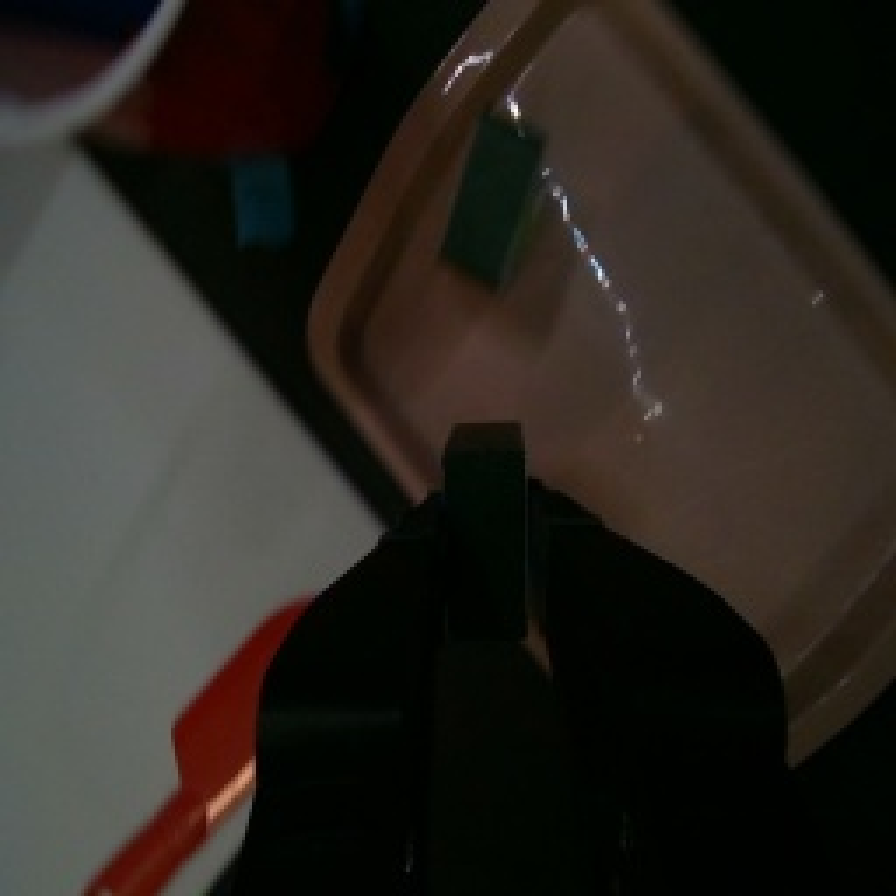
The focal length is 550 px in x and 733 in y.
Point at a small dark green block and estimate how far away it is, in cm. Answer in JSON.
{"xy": [495, 204], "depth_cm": 19.6}
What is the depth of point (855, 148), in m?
0.186
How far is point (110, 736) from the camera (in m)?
0.265
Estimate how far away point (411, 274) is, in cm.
21.8
